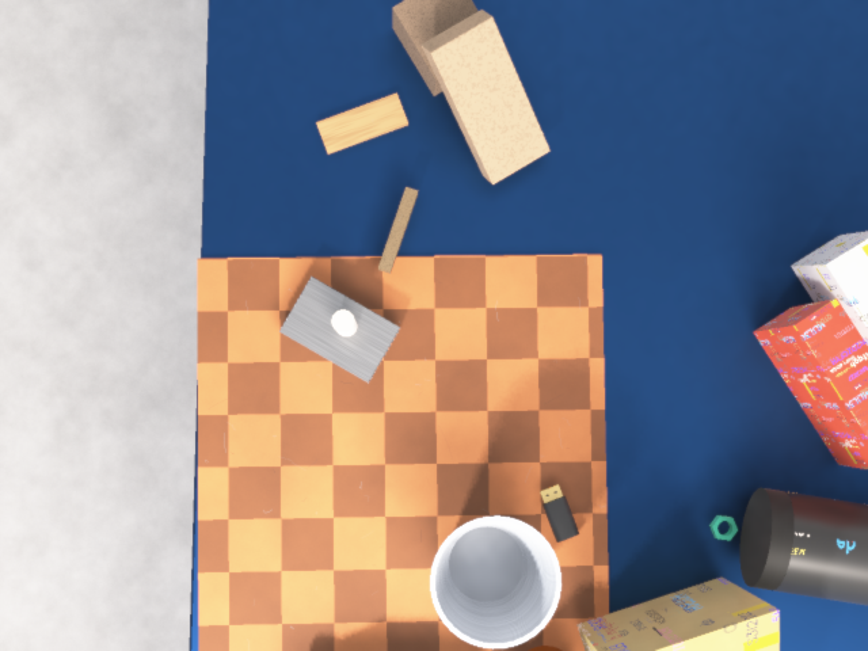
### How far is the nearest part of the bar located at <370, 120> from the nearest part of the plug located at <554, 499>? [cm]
27.8 cm

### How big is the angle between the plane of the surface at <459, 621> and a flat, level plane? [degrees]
81°

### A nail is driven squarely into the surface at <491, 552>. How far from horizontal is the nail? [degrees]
90°

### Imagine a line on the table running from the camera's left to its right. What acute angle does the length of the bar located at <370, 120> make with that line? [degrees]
21°

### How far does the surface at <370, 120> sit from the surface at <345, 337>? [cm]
15.8 cm

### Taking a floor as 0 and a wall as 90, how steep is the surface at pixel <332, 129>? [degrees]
0°

